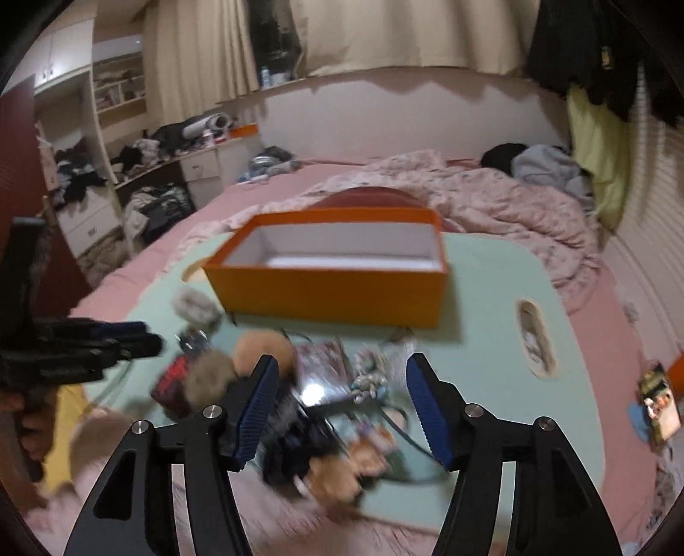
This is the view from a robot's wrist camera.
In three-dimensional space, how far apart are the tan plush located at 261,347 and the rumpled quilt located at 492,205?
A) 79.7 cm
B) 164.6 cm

A) 79.7 cm

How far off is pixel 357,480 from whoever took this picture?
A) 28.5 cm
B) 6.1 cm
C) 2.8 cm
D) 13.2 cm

D) 13.2 cm

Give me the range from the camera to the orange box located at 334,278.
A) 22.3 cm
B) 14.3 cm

A) 22.3 cm

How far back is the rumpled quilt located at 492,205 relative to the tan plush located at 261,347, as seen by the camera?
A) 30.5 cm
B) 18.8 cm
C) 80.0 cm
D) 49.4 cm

D) 49.4 cm

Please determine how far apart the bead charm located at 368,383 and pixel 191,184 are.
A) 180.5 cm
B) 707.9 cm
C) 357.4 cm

A) 180.5 cm

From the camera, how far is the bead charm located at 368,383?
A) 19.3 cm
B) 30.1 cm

A) 19.3 cm

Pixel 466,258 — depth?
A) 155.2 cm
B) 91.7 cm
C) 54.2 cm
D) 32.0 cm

D) 32.0 cm

